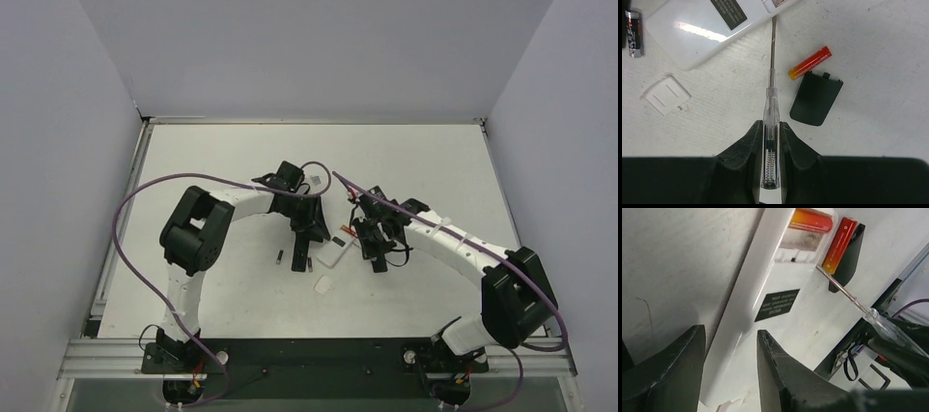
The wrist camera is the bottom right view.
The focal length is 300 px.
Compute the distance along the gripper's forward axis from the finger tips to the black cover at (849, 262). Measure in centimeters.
10.5 centimeters
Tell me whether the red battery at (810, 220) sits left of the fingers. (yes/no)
no
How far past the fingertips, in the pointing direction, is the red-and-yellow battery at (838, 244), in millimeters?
89 millimeters
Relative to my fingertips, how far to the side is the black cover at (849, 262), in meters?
right: 0.097 meters
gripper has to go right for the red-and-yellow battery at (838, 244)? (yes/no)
yes
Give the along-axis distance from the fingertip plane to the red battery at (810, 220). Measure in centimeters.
4.3 centimeters
